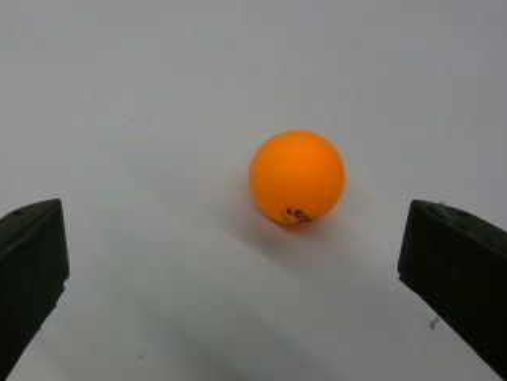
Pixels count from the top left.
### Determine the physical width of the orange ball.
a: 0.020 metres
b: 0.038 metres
b

